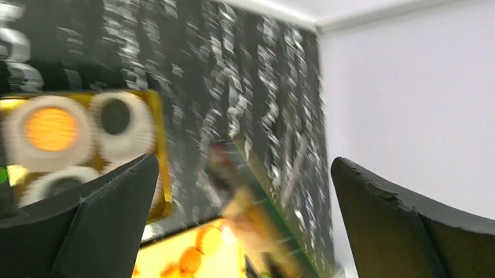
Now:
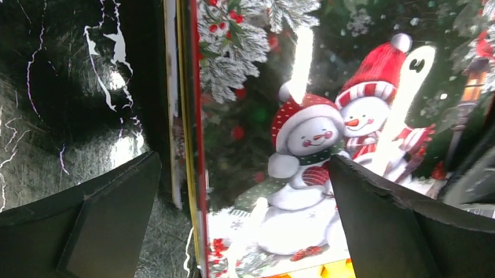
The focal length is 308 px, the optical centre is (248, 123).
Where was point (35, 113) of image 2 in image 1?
out of view
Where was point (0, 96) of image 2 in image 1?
out of view
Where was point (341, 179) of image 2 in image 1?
on the gripper
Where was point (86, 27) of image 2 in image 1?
out of view
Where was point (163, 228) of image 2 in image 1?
hidden
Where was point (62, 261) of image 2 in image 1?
on the gripper
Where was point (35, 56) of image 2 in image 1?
out of view
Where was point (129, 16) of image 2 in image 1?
out of view
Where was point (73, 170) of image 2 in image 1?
out of view
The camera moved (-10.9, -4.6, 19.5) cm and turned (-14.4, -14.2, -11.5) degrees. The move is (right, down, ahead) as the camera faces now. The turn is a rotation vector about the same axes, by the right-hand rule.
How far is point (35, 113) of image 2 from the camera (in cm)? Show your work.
Same point in image 1: out of view, so can't triangulate
Estimated depth ≈ 14.5 cm
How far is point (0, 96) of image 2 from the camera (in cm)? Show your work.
Same point in image 1: out of view, so can't triangulate
Estimated depth ≈ 13.6 cm
